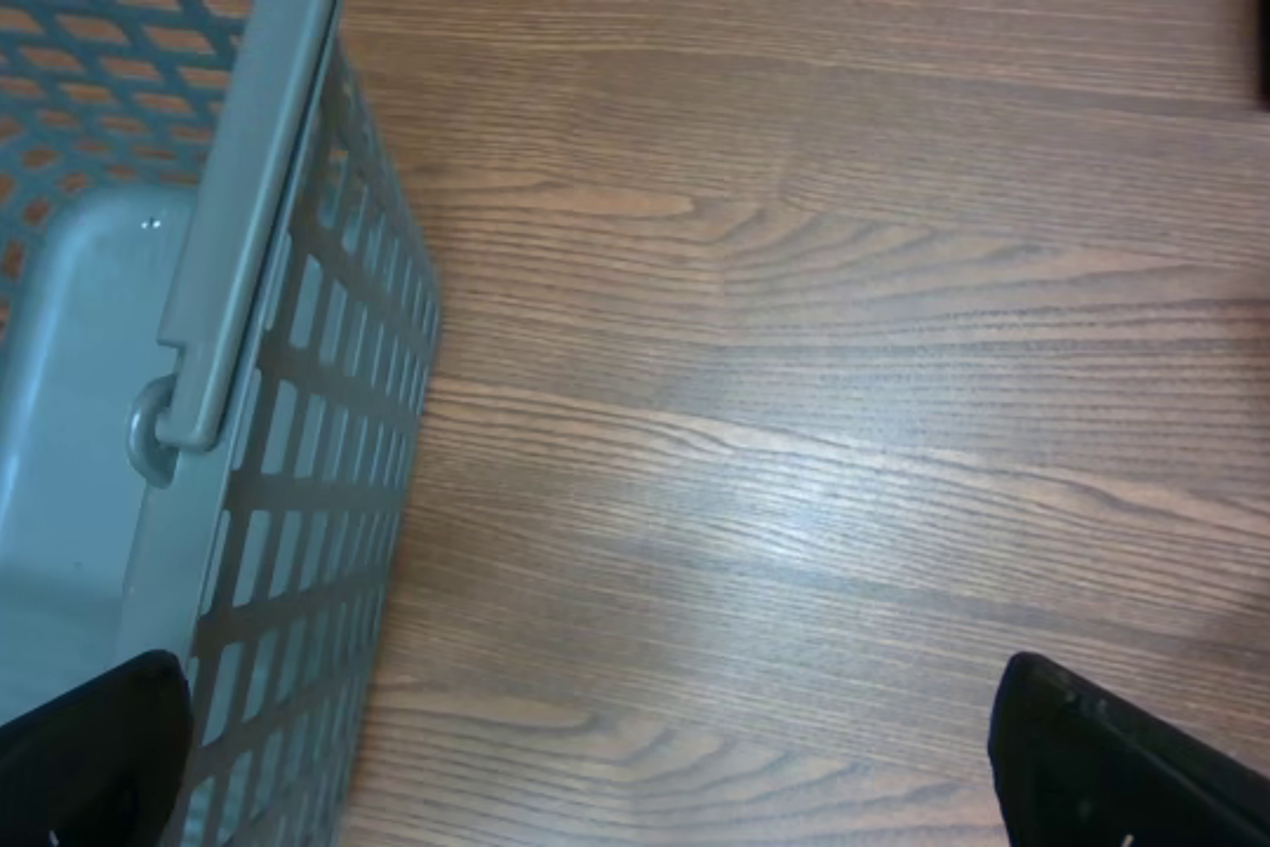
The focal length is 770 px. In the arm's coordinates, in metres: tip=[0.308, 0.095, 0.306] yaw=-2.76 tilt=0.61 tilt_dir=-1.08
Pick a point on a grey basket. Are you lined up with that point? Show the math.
Grey basket: pixel (128, 344)
Going straight down, the gripper lands at: (618, 579)
Gap right in the picture ≈ -0.284 m
Gap up in the picture ≈ 0.129 m
Picture right, in the arm's axes = (cos(yaw), sin(yaw)) = (cos(-2.76), sin(-2.76)) = (-0.928, -0.372)
Picture up, in the arm's axes = (-sin(yaw), cos(yaw)) = (0.372, -0.928)
Move = gap right · picture right + gap up · picture up = -0.284 · (-0.928, -0.372) + 0.129 · (0.372, -0.928) = (0.312, -0.014) m
Target = tip + move = (0.308, 0.095) + (0.312, -0.014) = (0.620, 0.081) m
Distance to move = √(0.312² + (-0.014)²) = 0.312 m
Lined up (within 0.02 m)? 0.312 ≥ 0.02, so no
